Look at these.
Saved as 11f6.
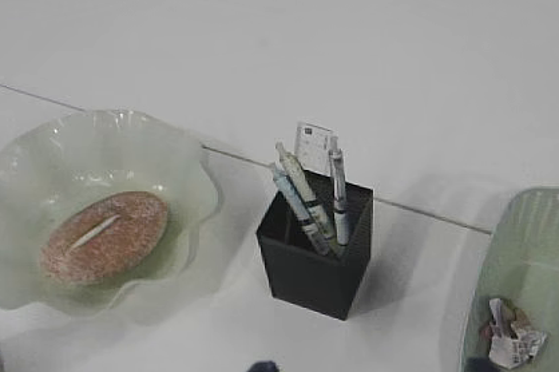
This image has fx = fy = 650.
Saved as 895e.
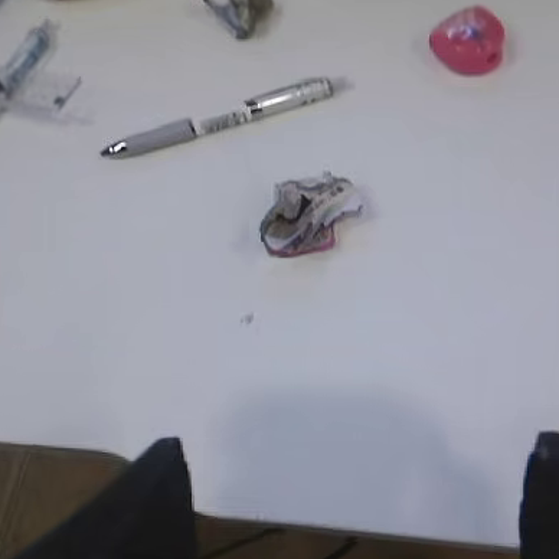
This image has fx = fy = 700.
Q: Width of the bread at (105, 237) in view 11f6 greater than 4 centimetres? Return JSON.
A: {"value": true}
